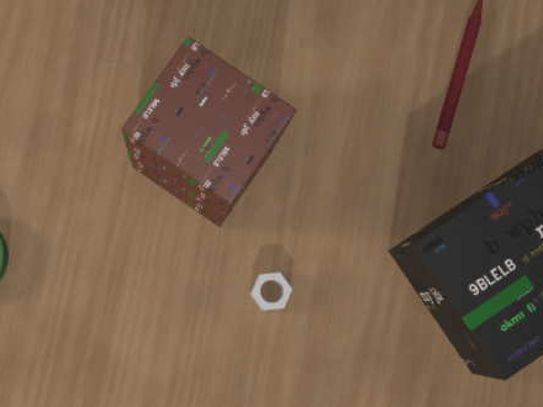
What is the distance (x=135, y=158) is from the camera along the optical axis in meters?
0.548

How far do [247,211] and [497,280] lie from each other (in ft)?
0.589

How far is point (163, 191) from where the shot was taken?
599mm

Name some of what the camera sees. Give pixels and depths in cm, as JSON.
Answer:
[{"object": "nut", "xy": [283, 287], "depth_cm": 58.7}, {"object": "pen", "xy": [458, 77], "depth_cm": 62.7}, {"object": "box", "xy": [528, 259], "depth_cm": 56.0}]

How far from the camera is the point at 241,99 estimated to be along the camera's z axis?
48.4cm

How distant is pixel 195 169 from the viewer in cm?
47.6

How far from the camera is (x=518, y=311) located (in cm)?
55.4

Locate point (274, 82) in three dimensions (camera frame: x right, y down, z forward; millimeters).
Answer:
(2, -92, 621)

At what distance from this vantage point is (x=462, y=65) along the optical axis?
0.628 meters

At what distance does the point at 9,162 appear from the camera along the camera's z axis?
58.9 cm

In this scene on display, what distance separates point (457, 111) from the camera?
2.079 feet

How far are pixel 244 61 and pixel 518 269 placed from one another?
0.806 ft

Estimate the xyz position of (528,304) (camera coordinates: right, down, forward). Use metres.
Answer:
(0.168, 0.066, 0.556)
